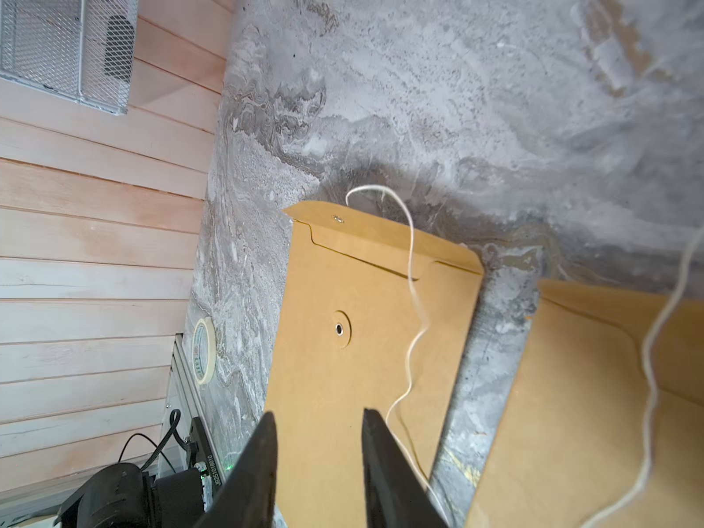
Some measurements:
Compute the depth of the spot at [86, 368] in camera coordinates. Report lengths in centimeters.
50.6 cm

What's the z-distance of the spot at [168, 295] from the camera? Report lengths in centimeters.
54.9 cm

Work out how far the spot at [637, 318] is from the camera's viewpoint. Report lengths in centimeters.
10.7 cm

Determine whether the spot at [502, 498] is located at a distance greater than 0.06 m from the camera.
yes

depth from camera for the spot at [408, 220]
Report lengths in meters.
0.179 m

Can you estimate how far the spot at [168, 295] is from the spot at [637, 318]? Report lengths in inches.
25.1 in

